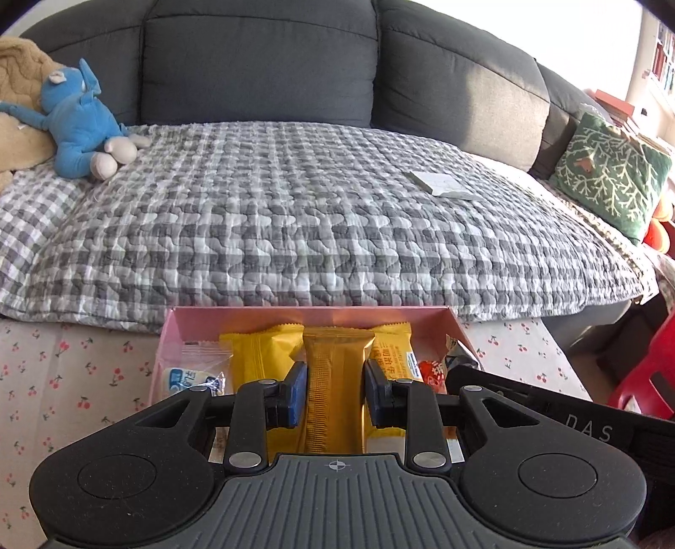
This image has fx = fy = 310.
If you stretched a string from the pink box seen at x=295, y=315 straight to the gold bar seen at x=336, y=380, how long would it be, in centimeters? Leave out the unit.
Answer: 12.8
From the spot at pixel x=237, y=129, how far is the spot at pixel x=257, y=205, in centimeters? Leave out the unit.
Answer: 33.6
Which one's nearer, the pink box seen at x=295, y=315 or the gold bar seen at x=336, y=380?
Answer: gold bar
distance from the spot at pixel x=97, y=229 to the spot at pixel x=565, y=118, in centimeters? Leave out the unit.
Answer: 128.5
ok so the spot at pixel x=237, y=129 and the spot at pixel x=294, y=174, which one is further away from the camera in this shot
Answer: spot at pixel x=237, y=129
